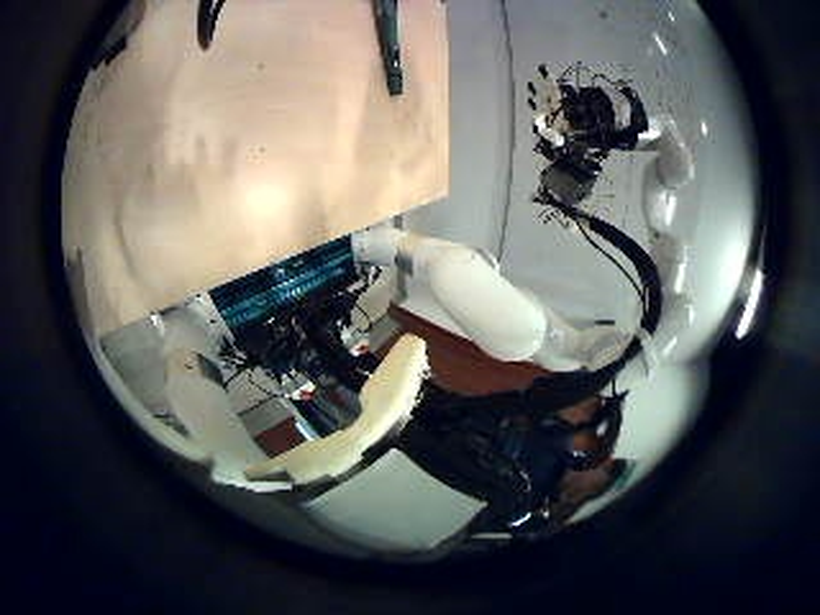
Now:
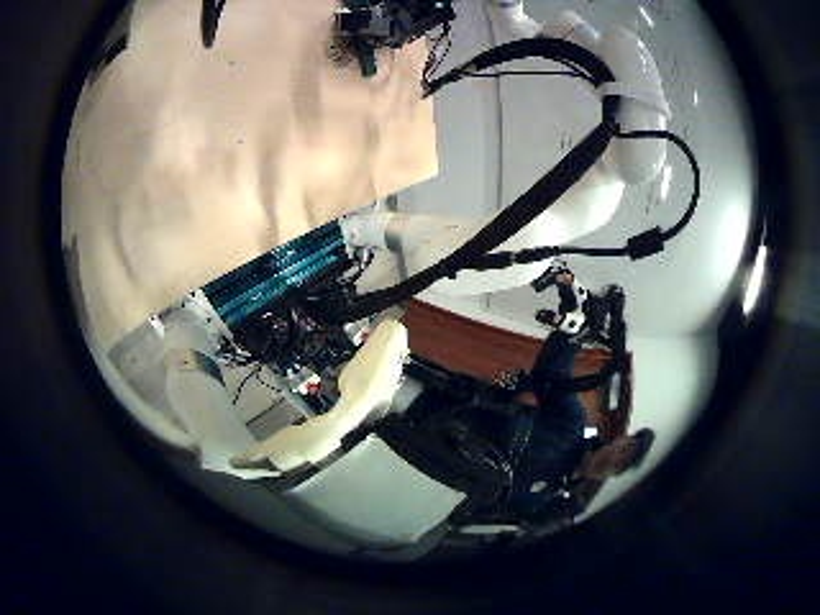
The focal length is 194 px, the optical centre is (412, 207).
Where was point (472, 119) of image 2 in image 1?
[488, 140]
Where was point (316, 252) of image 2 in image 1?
[324, 264]
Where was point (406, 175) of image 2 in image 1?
[420, 194]
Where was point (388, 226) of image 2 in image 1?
[400, 246]
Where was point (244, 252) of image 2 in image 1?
[254, 261]
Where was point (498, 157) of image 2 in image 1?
[510, 180]
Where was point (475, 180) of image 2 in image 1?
[485, 201]
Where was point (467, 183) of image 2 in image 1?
[477, 203]
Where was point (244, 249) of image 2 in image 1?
[255, 258]
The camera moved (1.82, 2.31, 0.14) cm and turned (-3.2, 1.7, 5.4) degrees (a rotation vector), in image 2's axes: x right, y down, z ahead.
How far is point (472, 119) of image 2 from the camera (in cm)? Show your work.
Same point in image 1: (488, 140)
Lens distortion: small
Corrected for the turn = (488, 140) rotated by (3.2, -1.7, -5.4) degrees = (476, 122)
Parallax in x = 476 - 472 = 4 px, too small to triangulate
Depth by eye ~ 102.3 cm
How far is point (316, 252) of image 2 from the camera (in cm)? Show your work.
Same point in image 1: (324, 264)
Lens distortion: too large to triangulate
Depth by eye ~ 39.9 cm
